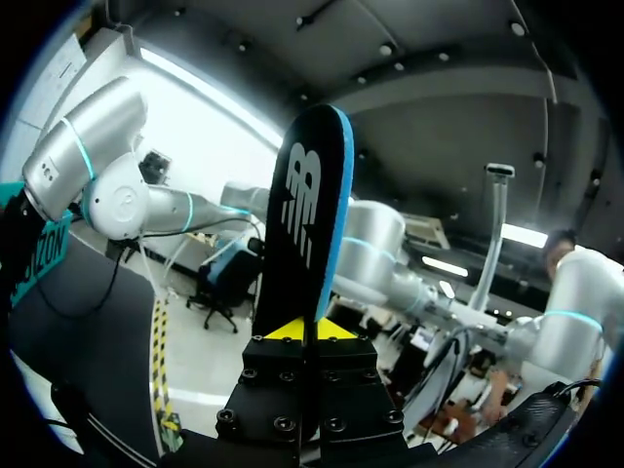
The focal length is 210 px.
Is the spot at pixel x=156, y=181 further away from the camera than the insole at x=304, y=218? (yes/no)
yes

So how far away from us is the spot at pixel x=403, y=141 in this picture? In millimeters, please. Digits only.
2625

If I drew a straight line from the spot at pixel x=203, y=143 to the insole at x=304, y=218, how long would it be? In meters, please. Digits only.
3.102

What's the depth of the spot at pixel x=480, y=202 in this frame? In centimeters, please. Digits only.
259.6

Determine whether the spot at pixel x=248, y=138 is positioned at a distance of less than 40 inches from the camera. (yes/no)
no

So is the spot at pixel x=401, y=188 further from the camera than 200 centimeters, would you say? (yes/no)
yes

